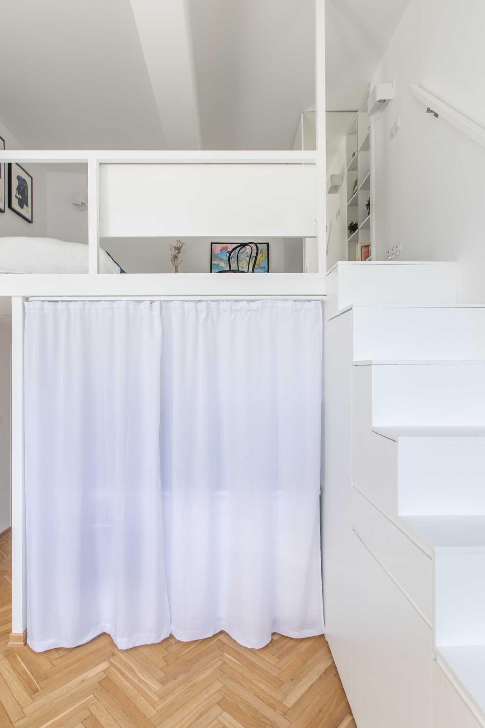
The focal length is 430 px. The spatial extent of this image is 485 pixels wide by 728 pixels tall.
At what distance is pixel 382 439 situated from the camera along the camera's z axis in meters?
1.20

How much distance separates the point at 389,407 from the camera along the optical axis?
1.31 metres

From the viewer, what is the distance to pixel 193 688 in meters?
1.64

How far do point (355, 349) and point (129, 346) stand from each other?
39.4 inches

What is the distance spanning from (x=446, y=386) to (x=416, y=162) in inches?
58.0

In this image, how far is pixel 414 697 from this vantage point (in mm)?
948

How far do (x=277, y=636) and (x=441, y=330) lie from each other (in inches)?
60.0

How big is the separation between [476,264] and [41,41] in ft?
8.71

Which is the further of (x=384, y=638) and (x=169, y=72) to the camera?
(x=169, y=72)

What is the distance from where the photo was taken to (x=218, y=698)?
160cm

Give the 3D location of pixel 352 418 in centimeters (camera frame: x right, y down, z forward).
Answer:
(38, 19, 151)

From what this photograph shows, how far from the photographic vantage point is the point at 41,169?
3975 mm

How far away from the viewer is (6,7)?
224cm

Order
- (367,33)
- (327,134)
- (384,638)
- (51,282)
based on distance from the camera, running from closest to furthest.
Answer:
(384,638)
(51,282)
(367,33)
(327,134)

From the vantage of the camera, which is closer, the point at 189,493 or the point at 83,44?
the point at 189,493

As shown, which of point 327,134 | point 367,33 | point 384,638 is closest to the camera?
point 384,638

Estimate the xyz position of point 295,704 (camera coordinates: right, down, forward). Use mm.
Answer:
(190, 1241, 1566)

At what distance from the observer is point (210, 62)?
270 centimetres

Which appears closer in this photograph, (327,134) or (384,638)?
(384,638)

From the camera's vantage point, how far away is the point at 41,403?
1.92m

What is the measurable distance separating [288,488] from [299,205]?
128cm

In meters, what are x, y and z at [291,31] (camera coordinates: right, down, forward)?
(0.27, -1.86, 2.46)

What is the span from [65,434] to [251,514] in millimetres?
904
